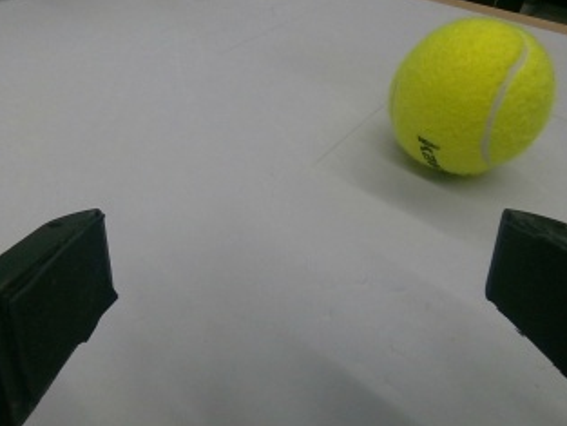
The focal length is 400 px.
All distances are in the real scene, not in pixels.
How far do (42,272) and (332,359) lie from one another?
9.1cm

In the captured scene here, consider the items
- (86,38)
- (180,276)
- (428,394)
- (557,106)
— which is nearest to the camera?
(428,394)

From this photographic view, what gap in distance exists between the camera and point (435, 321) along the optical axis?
0.452 ft

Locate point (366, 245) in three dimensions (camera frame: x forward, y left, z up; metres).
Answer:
(0.160, -0.033, -0.013)

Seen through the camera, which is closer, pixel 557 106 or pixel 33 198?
pixel 33 198

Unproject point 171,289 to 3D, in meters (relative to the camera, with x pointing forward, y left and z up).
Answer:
(0.138, 0.040, -0.027)

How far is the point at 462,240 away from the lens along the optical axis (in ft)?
0.544

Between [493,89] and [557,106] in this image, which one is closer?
[493,89]

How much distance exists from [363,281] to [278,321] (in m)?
0.036

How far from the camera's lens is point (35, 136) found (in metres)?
0.194

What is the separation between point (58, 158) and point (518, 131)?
201 millimetres

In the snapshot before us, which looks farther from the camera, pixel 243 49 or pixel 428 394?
pixel 243 49

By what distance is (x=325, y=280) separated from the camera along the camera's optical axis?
0.480ft

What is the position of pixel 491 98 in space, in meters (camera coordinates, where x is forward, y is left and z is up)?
(0.150, -0.078, 0.043)

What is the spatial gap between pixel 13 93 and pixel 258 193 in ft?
0.538

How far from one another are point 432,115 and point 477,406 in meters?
0.105

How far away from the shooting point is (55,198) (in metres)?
0.165

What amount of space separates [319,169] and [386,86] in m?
0.100

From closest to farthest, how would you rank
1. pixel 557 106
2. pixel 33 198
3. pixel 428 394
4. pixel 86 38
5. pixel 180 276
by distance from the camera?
pixel 428 394 < pixel 180 276 < pixel 33 198 < pixel 557 106 < pixel 86 38

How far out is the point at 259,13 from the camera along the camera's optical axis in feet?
1.083

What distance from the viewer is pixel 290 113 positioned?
0.736 feet

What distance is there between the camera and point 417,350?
0.426ft

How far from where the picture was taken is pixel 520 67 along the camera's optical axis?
14.9cm
